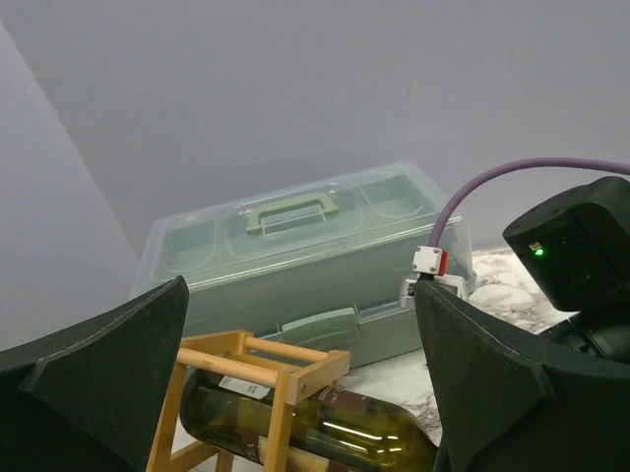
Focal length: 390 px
Q: depth of the bottle
Answer in a sentence.
A: It's roughly 28.1cm from the lens.
Q: What's the horizontal offset of the bottle from the tool tip in this view? Tell me briefly.
A: Estimate: 2.6cm to the right.
